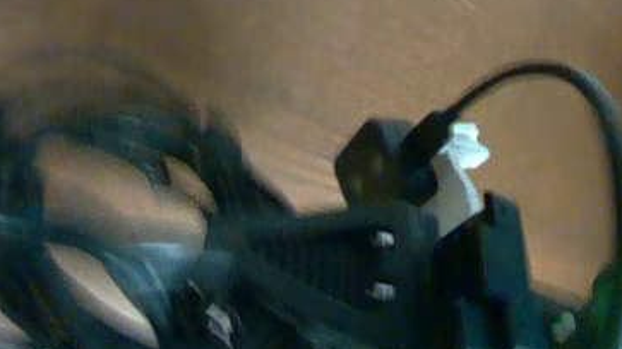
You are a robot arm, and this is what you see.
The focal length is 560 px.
Input: distance camera the spot at [2, 183]
[a] 103 millimetres
[b] 160 millimetres
[c] 67 millimetres
[d] 247 millimetres
Output: d
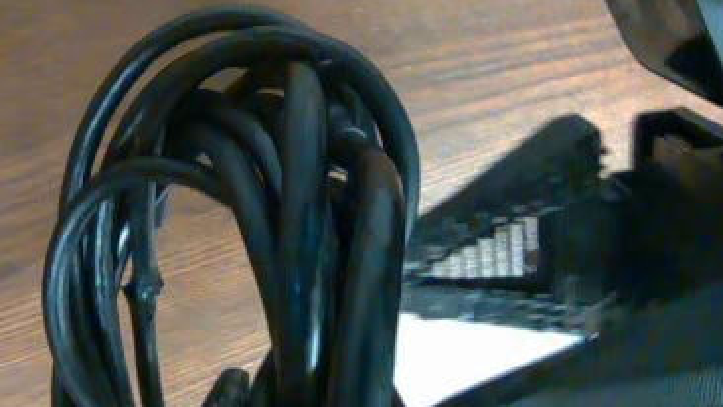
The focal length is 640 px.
Input: distance camera the spot at [467, 372]
[a] 529 millimetres
[b] 913 millimetres
[c] 307 millimetres
[d] 178 millimetres
Output: c
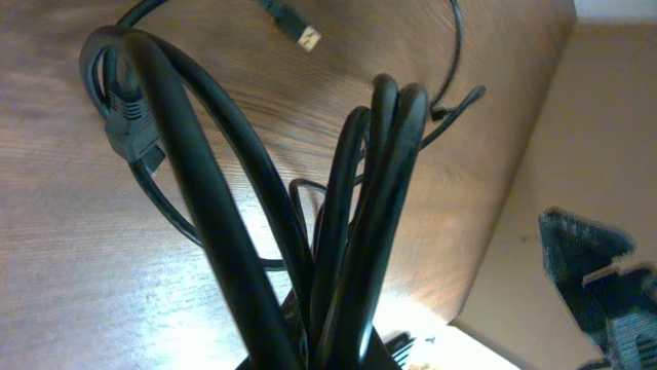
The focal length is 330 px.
Input: distance camera the spot at [447, 281]
[a] 76 millimetres
[b] 344 millimetres
[c] 161 millimetres
[d] 732 millimetres
Output: d
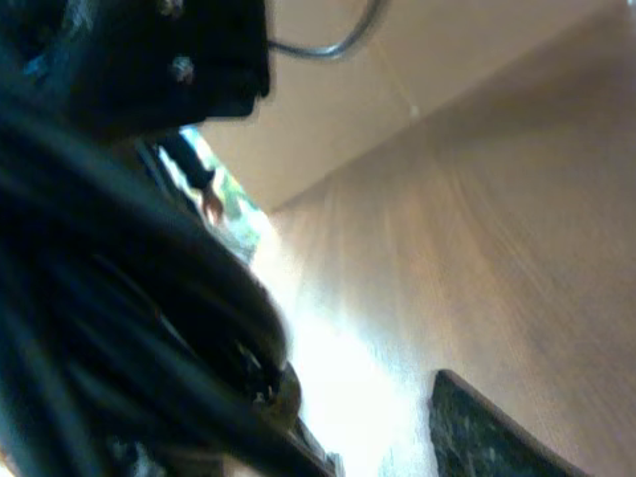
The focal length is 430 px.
Input: distance camera the spot at [432, 94]
[a] 867 millimetres
[b] 427 millimetres
Output: a
